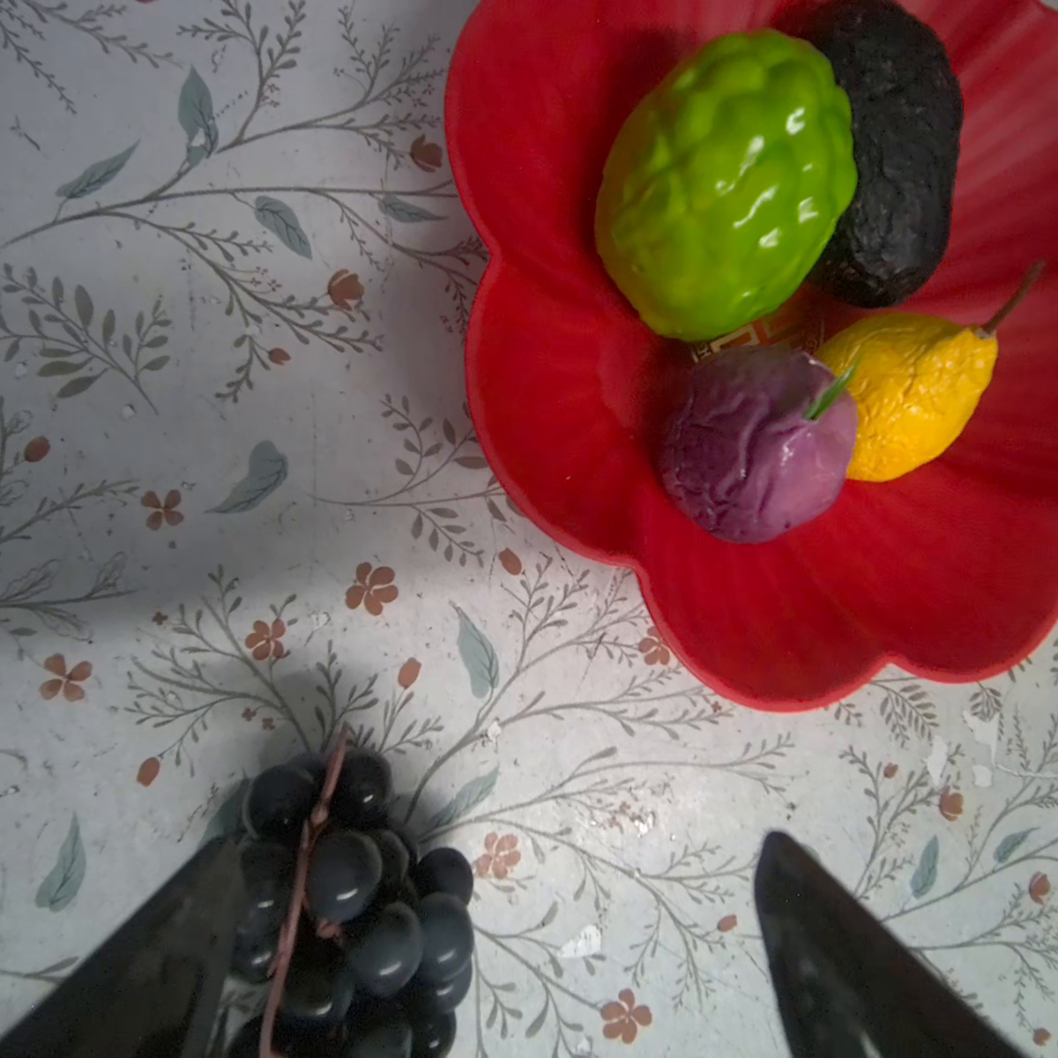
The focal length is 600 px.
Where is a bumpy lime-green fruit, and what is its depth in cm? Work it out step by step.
Location: (726, 182)
Edges: (644, 99), (810, 265)
Apparent size = √((810 − 644)² + (265 − 99)²) = 235 px
True size ≈ 6.4 cm
Depth = focal length × true size / apparent size = 600 × 6.4 / 235 = 16.3 cm
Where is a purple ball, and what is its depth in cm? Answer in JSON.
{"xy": [750, 465], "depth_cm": 17.0}
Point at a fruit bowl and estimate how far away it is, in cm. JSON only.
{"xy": [927, 578], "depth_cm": 20.9}
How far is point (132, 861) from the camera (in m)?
0.18
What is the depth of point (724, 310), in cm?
17.8
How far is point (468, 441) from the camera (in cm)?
20.5
